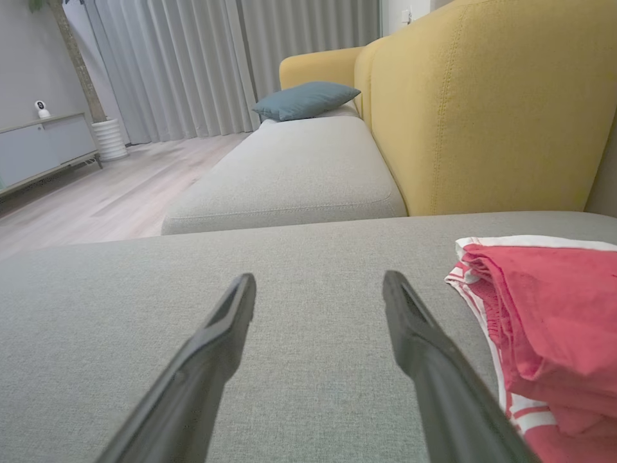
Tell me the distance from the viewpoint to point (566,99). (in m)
0.484

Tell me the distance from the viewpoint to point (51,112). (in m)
2.880

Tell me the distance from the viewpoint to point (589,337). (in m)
0.158

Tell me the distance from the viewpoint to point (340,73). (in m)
2.658

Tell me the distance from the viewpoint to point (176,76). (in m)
3.657

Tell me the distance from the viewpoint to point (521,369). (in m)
0.164

